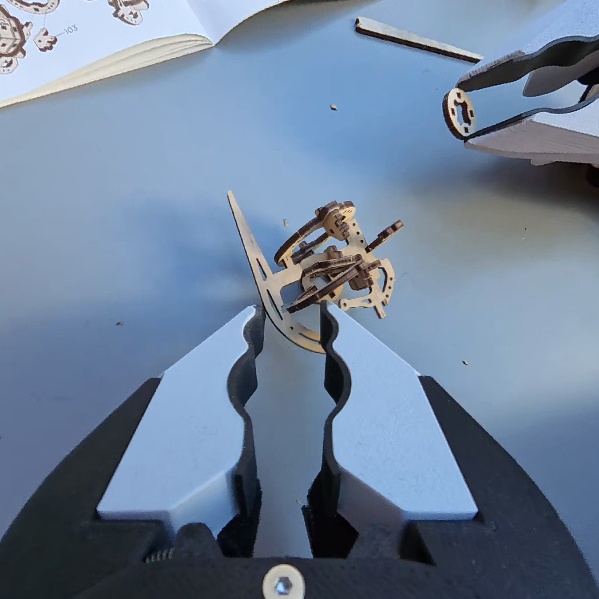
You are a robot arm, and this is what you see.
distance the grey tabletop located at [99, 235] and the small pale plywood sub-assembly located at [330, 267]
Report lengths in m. approx. 0.103 meters
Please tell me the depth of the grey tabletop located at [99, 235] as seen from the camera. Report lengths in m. approx. 0.161 meters
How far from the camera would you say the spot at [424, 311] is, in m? approx. 0.197 meters
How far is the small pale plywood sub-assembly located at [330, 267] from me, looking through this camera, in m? approx. 0.147 meters
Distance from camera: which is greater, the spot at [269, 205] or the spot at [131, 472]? the spot at [269, 205]
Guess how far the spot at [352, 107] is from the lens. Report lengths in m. approx. 0.219 meters
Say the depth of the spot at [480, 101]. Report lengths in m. approx. 0.249 meters
